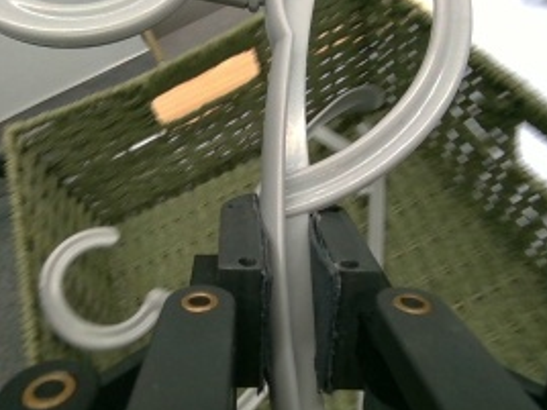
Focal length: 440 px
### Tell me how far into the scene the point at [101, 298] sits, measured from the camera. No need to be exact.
About 29 cm.

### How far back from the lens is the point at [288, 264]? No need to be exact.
The point at [288, 264] sits about 9 cm away.

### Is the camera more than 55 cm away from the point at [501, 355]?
nope

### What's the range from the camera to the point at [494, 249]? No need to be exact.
Looks like 29 cm.

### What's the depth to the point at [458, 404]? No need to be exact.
5 cm.

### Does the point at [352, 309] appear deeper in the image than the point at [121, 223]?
nope

